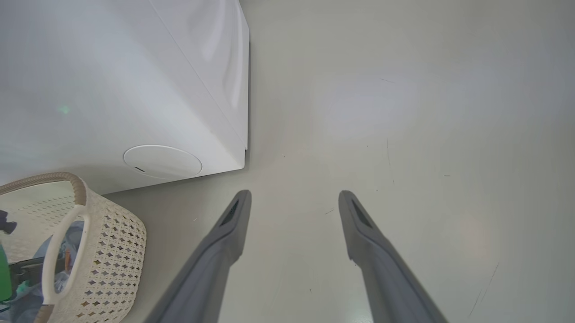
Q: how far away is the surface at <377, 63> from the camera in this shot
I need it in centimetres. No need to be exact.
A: roughly 43cm
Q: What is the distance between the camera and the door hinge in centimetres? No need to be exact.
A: door hinge not found
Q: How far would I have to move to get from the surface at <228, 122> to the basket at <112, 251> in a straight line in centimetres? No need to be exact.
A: roughly 24cm
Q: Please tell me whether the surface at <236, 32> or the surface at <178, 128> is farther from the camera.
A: the surface at <236, 32>
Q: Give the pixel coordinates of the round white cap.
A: <162, 161>
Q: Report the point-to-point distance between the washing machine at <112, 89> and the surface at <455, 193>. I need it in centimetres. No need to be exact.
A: roughly 41cm
